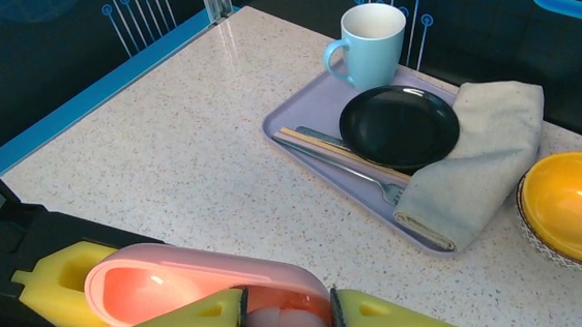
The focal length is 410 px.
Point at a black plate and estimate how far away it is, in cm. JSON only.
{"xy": [401, 127], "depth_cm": 52.8}
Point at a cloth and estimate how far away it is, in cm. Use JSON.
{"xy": [452, 198], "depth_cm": 43.0}
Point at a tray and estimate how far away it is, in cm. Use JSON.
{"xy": [316, 107], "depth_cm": 58.5}
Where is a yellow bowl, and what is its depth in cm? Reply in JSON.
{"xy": [569, 186], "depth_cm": 40.3}
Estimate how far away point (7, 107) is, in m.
0.62
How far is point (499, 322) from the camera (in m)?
0.38
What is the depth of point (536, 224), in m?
0.36
